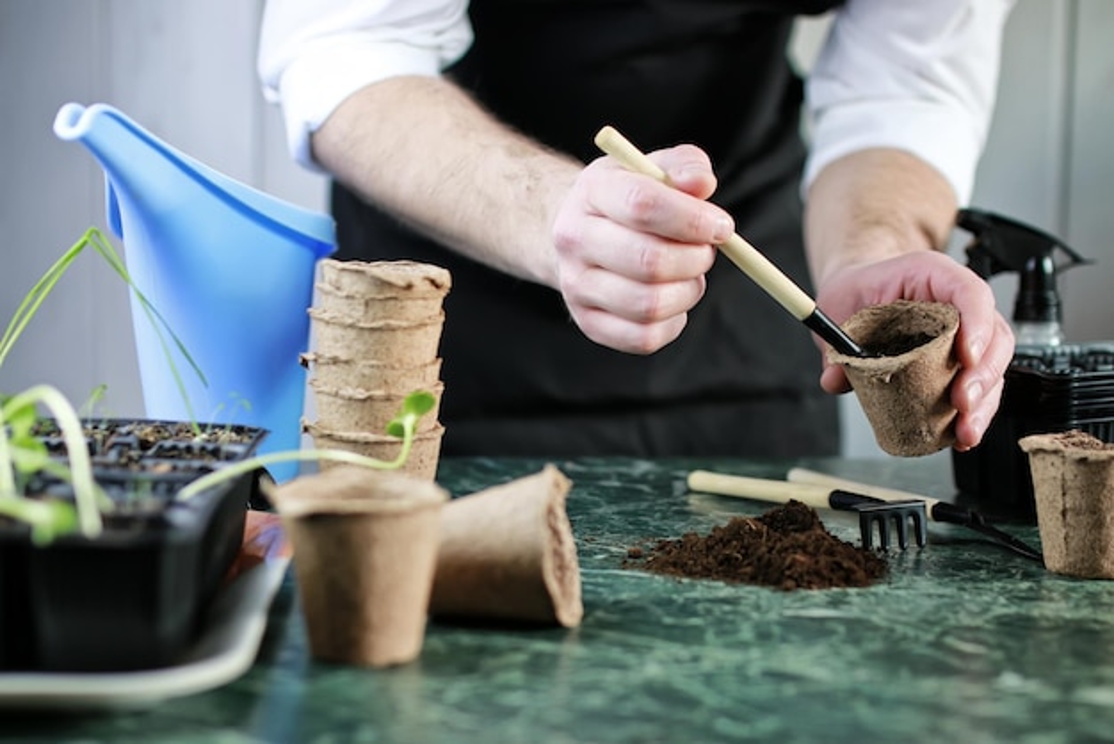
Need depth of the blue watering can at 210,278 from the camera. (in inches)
Maybe 45.4 in.
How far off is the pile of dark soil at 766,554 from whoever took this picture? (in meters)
1.022 m.
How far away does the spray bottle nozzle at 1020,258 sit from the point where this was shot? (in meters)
Estimated at 1.295 m.
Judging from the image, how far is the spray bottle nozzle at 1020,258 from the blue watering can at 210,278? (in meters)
Around 0.494 m, point to point.
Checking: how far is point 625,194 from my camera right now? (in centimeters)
It's 104.3 cm away.
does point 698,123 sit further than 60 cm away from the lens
yes
